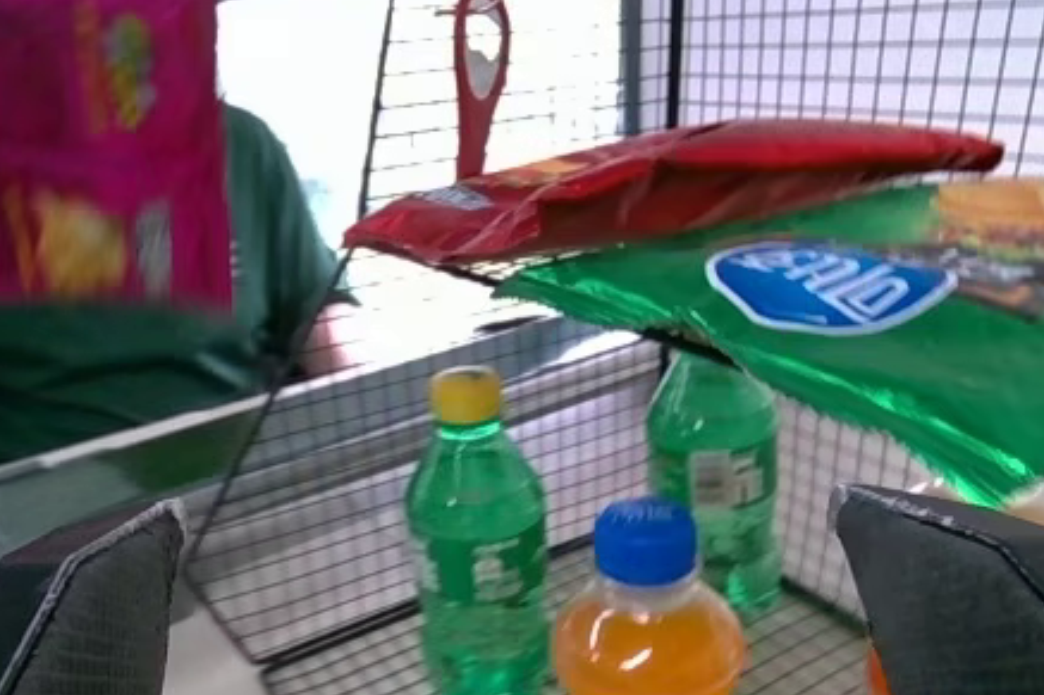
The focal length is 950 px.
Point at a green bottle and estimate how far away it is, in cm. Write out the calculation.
Pixel: (476, 507)
Edge pixels: (412, 542), (546, 539)
Apparent size = sqrt((546 - 412)^2 + (542 - 539)^2) = 134 px
Actual size: about 5.6 cm
Distance from the camera = focal length * actual size / apparent size = 950 * 5.6 / 134 = 39.7 cm
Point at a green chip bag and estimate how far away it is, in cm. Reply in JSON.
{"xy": [1006, 323], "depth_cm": 18.3}
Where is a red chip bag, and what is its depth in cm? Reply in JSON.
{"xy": [658, 185], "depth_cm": 26.5}
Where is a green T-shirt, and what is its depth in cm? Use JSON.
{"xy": [15, 380], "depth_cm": 87.6}
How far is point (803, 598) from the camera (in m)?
0.468
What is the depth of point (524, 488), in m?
0.390
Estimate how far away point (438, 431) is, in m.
0.389
